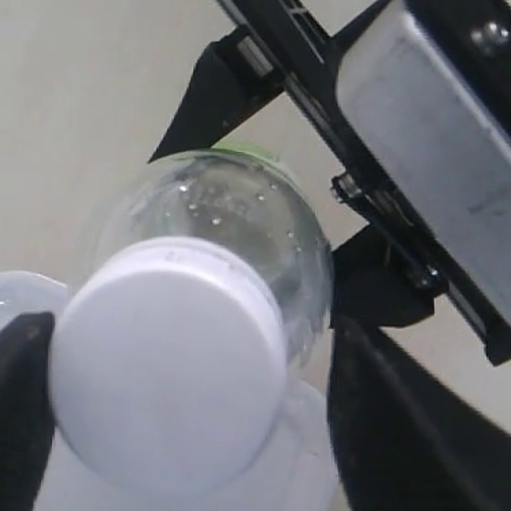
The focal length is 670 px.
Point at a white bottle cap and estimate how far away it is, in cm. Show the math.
Pixel: (167, 377)
Opposite edges: (168, 239), (168, 493)
Span in pixels = 493 − 239 = 254 px
Real span ≈ 4.0 cm
Distance = focal length × real span ÷ span in pixels = 670 × 4.0 ÷ 254 = 10.6 cm
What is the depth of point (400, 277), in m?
0.206
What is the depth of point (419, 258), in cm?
20.3
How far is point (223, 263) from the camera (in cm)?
11.1
